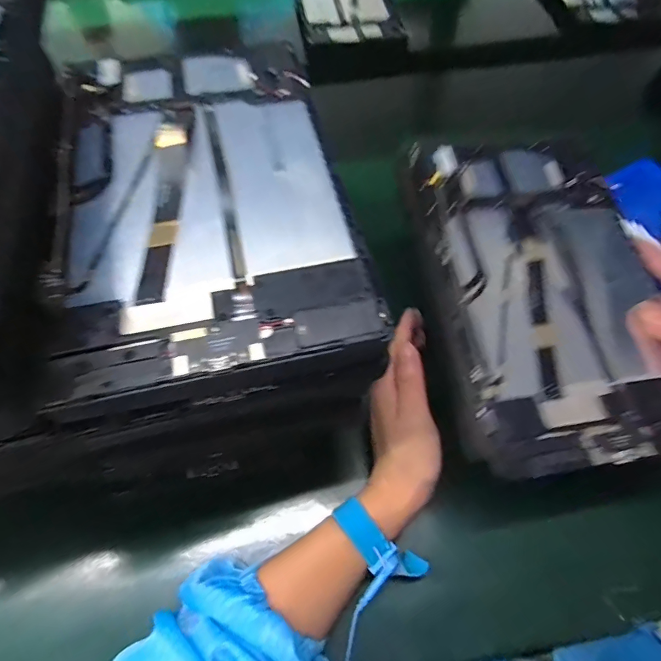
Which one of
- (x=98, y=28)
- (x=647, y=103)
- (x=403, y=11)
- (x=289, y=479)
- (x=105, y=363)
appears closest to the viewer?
(x=105, y=363)

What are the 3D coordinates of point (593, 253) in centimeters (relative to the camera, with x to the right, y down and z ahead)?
(18.6, -5.4, 30.4)

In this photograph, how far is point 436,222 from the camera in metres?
0.305

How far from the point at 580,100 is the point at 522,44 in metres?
0.133

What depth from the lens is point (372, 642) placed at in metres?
0.343

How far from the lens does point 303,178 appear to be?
0.773 feet

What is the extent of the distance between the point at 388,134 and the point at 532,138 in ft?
0.818

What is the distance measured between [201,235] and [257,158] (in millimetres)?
63

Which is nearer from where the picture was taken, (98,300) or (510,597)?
(98,300)

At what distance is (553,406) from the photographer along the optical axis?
0.259 metres

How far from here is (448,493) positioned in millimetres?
373

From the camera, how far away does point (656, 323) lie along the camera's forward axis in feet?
0.916

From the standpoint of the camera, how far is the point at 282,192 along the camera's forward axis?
0.231m

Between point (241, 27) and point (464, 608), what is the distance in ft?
4.036

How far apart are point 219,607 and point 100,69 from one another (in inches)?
13.64

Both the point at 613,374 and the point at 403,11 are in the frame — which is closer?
the point at 613,374

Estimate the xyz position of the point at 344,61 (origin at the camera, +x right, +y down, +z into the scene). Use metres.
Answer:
(0.023, -0.449, 0.718)

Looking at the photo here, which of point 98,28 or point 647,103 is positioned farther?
point 98,28

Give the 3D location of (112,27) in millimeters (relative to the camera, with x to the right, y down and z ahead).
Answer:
(-536, -745, 1062)

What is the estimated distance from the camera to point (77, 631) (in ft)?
1.092

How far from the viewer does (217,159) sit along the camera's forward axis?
0.240m

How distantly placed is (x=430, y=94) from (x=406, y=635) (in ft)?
2.900

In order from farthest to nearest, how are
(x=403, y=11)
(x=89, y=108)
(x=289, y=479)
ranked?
(x=403, y=11)
(x=289, y=479)
(x=89, y=108)
